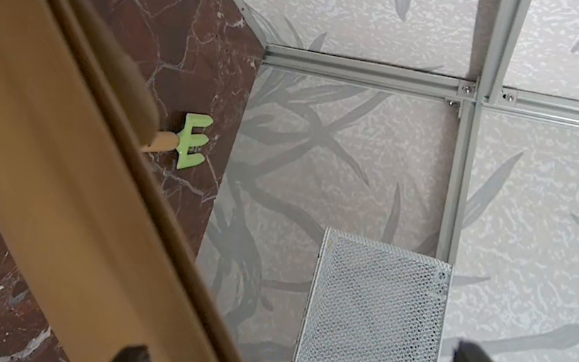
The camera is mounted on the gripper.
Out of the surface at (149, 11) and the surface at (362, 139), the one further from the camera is the surface at (362, 139).
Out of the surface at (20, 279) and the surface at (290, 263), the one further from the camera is the surface at (290, 263).
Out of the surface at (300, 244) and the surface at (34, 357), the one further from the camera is the surface at (300, 244).
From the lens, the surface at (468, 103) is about 30.5 inches away.
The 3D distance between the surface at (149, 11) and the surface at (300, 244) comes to 17.7 inches.
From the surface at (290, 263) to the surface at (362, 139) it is 9.1 inches.
